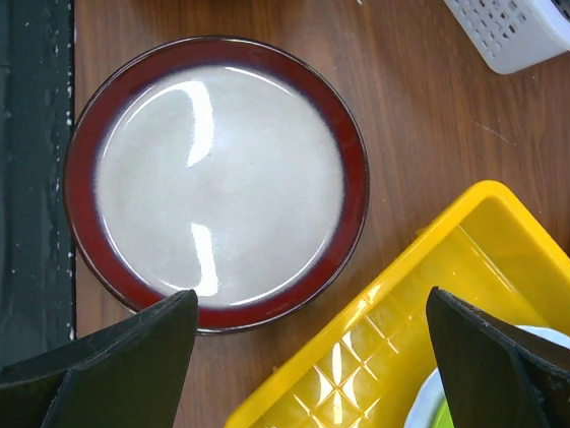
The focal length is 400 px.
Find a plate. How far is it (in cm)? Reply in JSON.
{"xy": [217, 163], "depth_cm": 28.2}
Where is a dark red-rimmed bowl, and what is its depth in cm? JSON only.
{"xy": [195, 51], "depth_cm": 27.4}
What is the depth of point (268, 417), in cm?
28.8
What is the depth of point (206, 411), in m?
0.285
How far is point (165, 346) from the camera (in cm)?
11.7
